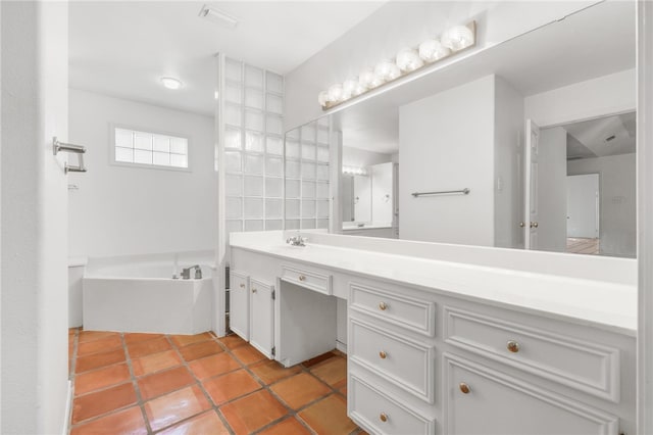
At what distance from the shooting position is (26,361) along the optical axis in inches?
25.1

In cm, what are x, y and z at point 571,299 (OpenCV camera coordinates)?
(72, 24, 85)

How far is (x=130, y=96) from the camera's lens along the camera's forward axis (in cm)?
333

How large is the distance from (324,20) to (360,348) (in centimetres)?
211

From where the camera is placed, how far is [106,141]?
331 cm

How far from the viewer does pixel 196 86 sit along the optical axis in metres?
3.08

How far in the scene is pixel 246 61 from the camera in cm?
258

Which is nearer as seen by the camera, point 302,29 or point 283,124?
point 302,29

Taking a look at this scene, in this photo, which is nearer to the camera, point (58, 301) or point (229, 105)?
point (58, 301)

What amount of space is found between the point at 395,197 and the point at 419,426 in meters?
1.13

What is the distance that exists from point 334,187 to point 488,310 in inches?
58.7

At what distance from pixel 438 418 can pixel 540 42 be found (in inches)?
60.9

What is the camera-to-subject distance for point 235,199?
2.57 m

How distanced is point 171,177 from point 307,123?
225 centimetres

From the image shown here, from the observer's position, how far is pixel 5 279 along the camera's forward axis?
24.0 inches

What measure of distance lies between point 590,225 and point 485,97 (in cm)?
69

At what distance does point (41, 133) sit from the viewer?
65cm

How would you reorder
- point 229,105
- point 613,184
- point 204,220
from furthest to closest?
point 204,220 → point 229,105 → point 613,184

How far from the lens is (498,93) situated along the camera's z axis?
51.6 inches

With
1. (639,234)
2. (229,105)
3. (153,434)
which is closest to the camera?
(639,234)

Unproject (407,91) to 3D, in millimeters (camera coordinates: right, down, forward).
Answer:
(476, -739, 1694)

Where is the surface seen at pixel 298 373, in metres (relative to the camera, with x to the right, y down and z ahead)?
(-0.18, 1.00, 1.86)

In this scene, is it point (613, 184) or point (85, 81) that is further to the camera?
point (85, 81)
